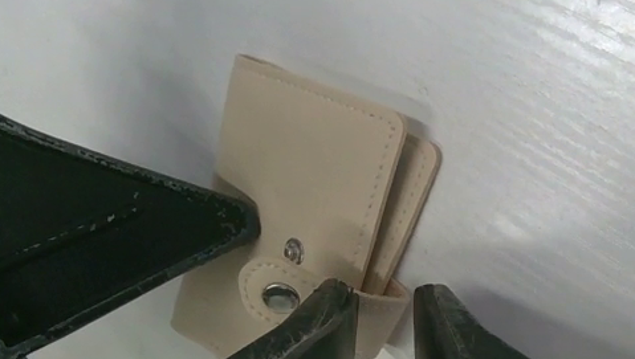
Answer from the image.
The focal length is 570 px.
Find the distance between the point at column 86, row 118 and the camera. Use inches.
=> 11.2 in
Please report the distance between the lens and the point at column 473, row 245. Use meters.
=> 0.155 m
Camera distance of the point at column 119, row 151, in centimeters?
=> 26.7 cm
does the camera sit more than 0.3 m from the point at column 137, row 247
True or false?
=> false
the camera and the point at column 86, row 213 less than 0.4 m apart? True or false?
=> true
